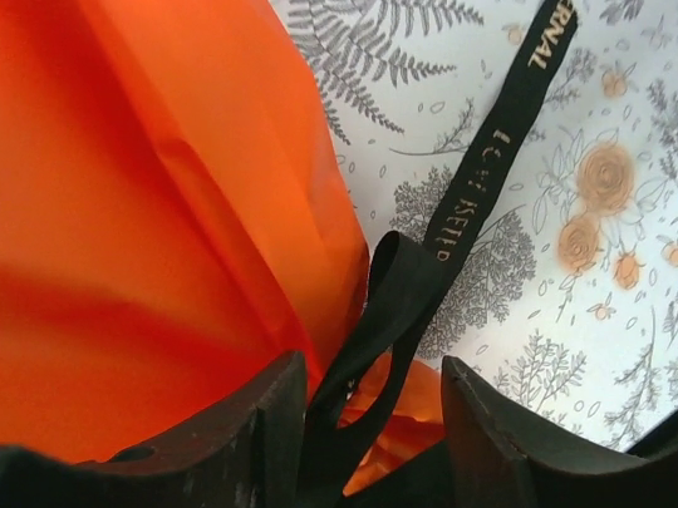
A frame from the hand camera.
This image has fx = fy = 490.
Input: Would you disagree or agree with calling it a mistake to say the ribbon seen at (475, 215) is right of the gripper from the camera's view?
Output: disagree
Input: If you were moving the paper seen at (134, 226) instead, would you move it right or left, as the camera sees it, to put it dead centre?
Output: right
